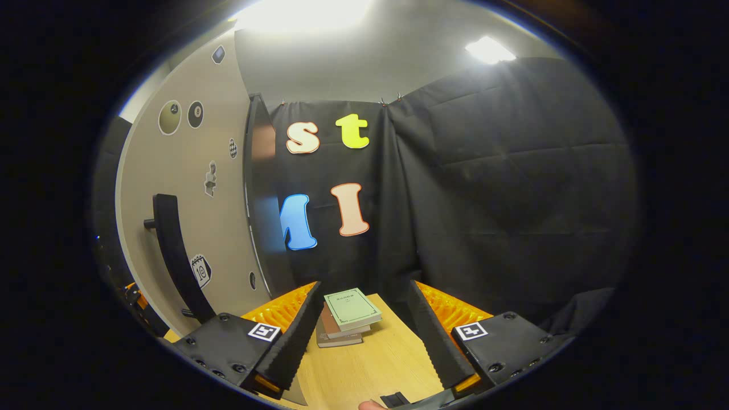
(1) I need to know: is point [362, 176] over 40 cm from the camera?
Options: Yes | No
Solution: Yes
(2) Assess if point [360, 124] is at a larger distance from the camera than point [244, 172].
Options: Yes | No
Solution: Yes
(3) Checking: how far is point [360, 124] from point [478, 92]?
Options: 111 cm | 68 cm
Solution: 68 cm
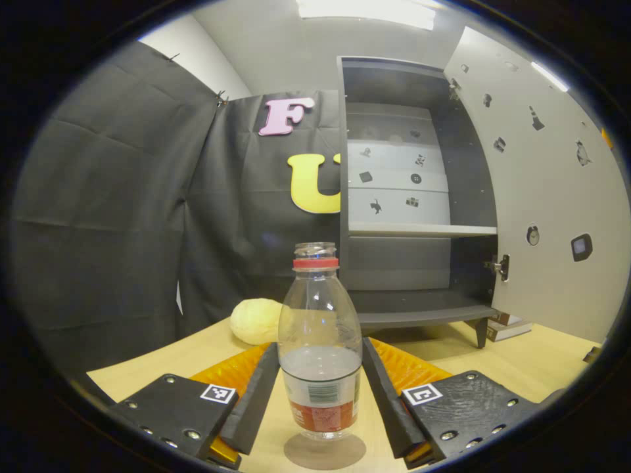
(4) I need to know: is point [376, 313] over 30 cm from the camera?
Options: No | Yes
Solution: Yes
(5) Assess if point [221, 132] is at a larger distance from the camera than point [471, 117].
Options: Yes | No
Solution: Yes
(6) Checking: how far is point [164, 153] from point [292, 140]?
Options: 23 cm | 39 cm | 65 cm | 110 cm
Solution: 65 cm
